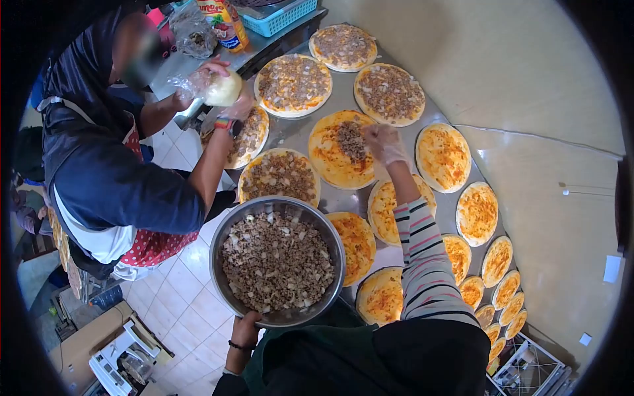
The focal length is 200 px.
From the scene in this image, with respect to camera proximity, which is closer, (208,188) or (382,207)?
(208,188)

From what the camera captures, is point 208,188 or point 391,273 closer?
point 208,188

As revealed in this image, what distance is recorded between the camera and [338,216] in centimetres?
48.6

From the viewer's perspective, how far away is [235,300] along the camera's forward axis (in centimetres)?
36.3

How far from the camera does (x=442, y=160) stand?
1.601 feet

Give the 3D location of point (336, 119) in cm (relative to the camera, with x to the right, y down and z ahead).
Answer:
(3.8, -21.7, 47.1)

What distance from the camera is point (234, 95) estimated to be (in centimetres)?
31.9

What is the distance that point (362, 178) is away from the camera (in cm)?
48.7

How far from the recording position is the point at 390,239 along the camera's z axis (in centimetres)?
51.3

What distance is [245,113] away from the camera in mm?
389

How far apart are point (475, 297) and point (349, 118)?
75.1 cm

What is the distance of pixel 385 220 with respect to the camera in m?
0.500

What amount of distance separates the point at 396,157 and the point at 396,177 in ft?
0.124

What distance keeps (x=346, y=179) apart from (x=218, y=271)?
357mm

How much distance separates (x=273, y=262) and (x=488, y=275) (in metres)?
0.746

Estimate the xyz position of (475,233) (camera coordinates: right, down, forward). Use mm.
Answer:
(482, 85, 494)

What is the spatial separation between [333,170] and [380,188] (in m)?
0.127

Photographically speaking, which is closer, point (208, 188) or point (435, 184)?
point (208, 188)

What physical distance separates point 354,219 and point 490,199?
47.0cm

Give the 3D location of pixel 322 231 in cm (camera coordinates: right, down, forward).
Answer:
(0.2, 5.5, 43.2)

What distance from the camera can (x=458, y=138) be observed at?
0.477 metres
